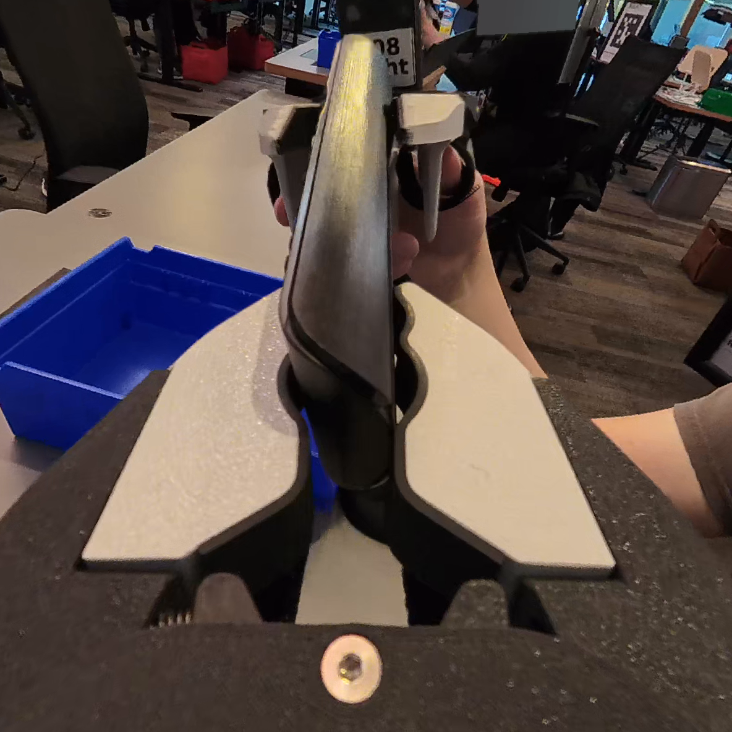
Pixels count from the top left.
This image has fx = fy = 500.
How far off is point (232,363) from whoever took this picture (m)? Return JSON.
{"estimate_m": 0.096}
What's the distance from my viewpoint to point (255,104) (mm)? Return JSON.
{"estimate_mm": 1507}
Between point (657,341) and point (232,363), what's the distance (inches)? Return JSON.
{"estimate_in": 99.4}
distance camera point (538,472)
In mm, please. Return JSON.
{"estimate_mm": 78}
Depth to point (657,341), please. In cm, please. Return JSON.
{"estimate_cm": 224.1}
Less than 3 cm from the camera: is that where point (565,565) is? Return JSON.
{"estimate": false}
